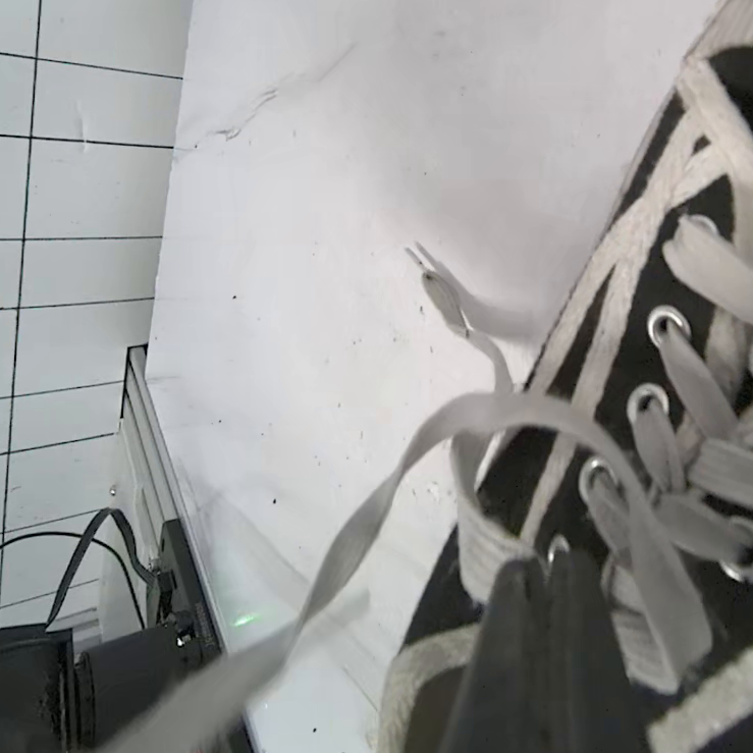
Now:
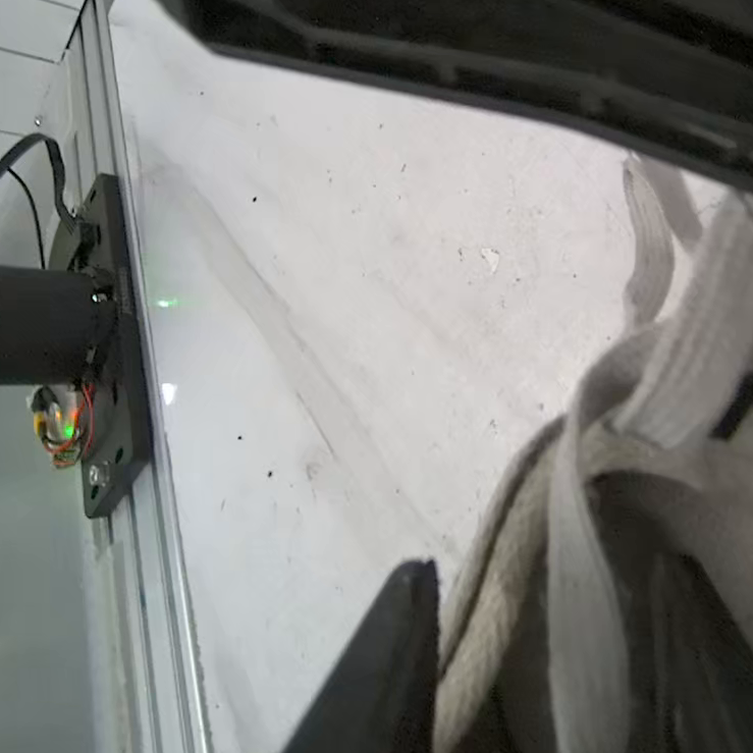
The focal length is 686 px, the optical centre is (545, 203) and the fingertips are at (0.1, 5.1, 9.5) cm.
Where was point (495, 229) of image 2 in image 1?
[429, 464]
